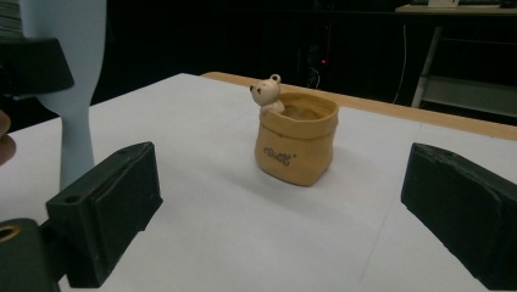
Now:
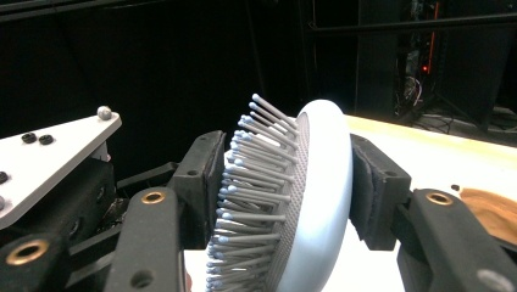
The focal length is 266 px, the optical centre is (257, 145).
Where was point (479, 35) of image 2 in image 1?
[361, 34]
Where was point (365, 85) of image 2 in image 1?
[271, 68]
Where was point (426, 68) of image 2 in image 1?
[324, 61]
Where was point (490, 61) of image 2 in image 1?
[367, 56]
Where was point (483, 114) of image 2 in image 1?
hidden
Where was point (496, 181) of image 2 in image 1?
hidden
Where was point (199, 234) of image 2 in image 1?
on the gripper
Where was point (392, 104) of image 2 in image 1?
hidden
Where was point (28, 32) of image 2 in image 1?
out of view
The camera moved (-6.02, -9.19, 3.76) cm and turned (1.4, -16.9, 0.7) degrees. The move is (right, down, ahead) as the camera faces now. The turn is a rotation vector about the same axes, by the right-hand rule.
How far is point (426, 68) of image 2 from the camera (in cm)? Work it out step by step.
Match in image 1: (324, 61)
Lens distortion: small
Corrected for the turn = (324, 61) rotated by (-1.4, 16.9, -0.7) degrees = (415, 56)
Shift in y = 56 − 68 = -12 px
Pixels from centre = 56 − 145 = -89 px
Depth = (focal length × move down − pixels from centre × move ahead) ÷ shift = (266 × (-9.19) − (-89) × 3.76) ÷ (-12) = (-2444.54 − (-334.64)) ÷ (-12) = -2109.9 ÷ (-12) = 175.8 cm
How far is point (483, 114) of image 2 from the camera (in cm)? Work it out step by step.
Match in image 1: hidden, so can't triangulate
Estimated depth ≈ 135.6 cm
